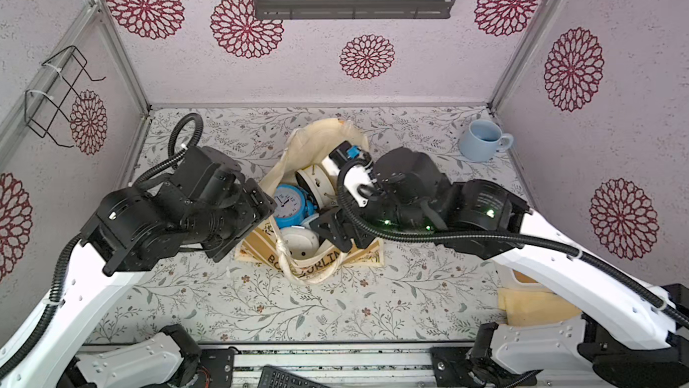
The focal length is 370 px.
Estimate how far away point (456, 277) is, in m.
0.88
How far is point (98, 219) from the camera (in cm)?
38.9
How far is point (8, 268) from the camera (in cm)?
70.9
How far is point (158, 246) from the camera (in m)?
0.39
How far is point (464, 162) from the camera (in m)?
1.09
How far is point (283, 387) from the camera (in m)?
0.72
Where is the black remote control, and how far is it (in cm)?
(273, 381), 72.3 cm
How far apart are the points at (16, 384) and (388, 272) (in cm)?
71.7
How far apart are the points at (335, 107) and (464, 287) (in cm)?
64.6
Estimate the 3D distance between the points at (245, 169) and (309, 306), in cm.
42.4
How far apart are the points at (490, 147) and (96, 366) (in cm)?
104.3
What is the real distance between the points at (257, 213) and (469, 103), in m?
0.98
